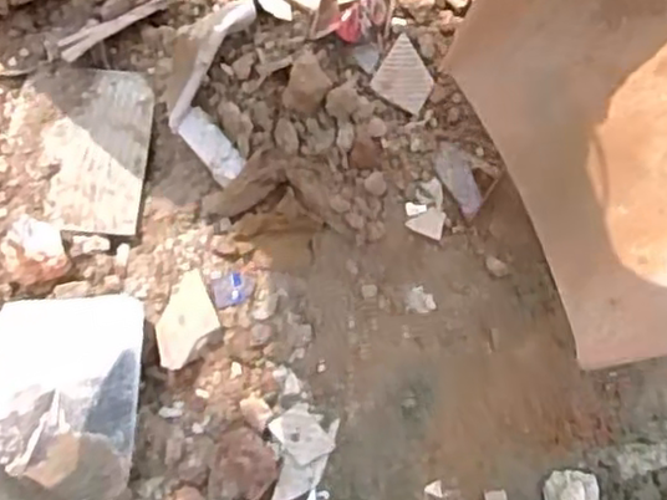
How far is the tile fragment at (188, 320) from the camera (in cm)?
91.6
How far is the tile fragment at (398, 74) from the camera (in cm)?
97.3
